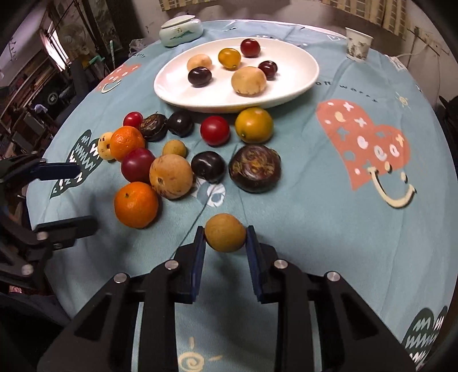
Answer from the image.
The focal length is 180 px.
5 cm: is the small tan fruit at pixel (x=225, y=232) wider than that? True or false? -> false
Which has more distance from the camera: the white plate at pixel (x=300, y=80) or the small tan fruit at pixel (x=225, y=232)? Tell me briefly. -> Looks like the white plate.
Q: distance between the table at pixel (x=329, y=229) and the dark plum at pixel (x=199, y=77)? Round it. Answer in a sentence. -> My estimate is 25 cm.
